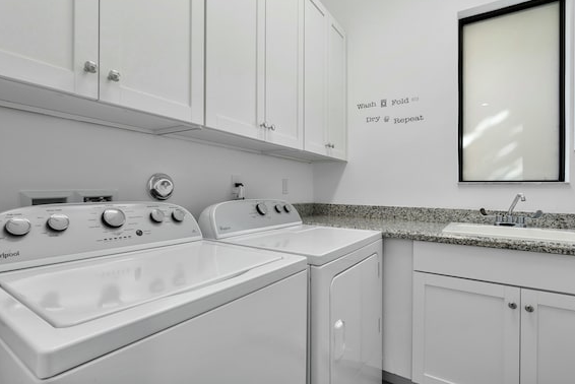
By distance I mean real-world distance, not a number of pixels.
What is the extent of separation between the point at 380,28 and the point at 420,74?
1.66 feet

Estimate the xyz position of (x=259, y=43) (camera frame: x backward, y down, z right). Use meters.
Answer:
(-1.47, -0.76, -0.14)

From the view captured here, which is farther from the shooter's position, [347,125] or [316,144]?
[347,125]

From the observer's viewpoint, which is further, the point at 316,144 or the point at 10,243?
the point at 316,144

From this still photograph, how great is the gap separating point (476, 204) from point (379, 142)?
0.80m

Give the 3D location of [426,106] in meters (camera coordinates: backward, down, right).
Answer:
(-2.07, -0.63, 1.01)

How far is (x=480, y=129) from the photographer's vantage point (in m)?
1.95

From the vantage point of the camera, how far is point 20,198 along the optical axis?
37.8 inches

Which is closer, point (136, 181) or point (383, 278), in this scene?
point (136, 181)

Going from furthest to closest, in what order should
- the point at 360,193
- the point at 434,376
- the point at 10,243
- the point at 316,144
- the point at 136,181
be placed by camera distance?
the point at 360,193
the point at 316,144
the point at 434,376
the point at 136,181
the point at 10,243

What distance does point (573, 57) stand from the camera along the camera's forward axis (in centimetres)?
162

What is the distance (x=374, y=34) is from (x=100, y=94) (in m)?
2.10

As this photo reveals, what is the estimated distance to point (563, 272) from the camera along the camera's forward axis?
3.97 ft

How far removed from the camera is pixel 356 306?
1.28m

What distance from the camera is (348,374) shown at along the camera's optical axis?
3.96 feet

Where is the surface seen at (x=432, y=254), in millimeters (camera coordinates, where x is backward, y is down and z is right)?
(-1513, 328, 764)

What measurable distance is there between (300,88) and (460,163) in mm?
1225

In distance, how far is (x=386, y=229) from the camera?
1.69 meters

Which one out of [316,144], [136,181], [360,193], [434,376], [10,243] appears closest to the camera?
[10,243]

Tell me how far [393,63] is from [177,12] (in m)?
1.68

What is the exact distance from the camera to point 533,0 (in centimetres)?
179

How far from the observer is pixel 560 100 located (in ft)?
5.66

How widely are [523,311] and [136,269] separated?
1.58 m
